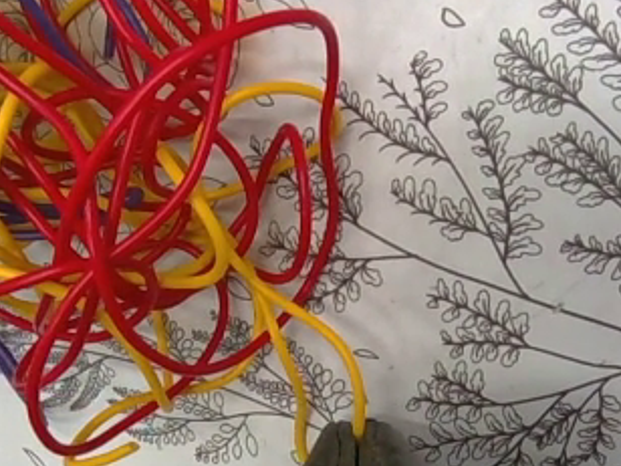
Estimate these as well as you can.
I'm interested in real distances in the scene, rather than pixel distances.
[request] The spot at pixel <99, 341> from the spot at pixel <105, 120>, distance?
[reply] 5.0cm
[request] distance the spot at pixel <5, 380> and the spot at pixel <289, 392>
[reply] 7.8cm
[request] Guess how far the spot at pixel <305, 410> is from the lens.
[reply] 15.5cm
[request] the depth at the spot at pixel <543, 170>?
[reply] 12.9cm
[request] I want to know how far the spot at pixel <99, 341> is from the camera.
[reply] 17.7cm
[request] Let me check the distance from the spot at pixel <543, 170> to the spot at pixel <339, 71>.
[reply] 4.0cm
[request] Range to the spot at pixel <105, 120>?
[reply] 15.7cm
[request] Which is the far one, the spot at pixel <5, 380> or the spot at pixel <339, 71>?
[reply] the spot at pixel <5, 380>
